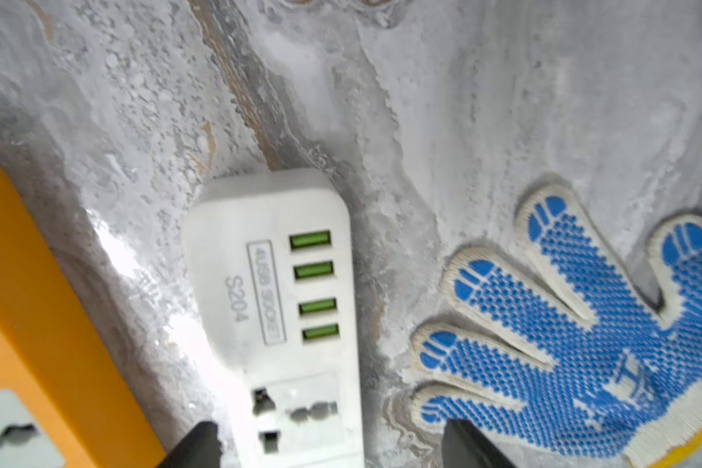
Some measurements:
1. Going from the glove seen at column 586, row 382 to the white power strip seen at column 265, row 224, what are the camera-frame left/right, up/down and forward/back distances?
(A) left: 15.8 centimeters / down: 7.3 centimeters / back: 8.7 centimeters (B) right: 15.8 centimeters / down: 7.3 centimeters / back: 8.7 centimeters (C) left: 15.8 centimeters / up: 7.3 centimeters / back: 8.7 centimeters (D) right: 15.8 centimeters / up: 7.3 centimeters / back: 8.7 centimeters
C
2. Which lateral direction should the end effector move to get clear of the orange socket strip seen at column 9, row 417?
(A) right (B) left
A
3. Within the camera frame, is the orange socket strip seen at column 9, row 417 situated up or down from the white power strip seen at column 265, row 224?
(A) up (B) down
B
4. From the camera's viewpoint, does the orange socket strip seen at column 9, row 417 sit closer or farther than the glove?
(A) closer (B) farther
A
